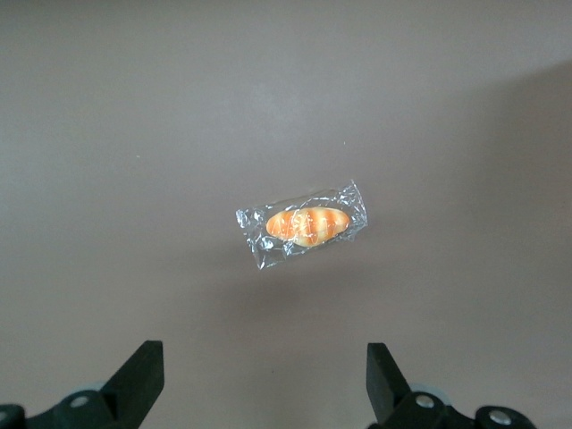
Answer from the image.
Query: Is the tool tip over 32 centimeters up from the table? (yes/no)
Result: Yes.
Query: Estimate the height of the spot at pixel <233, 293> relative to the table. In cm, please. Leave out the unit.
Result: 0.0
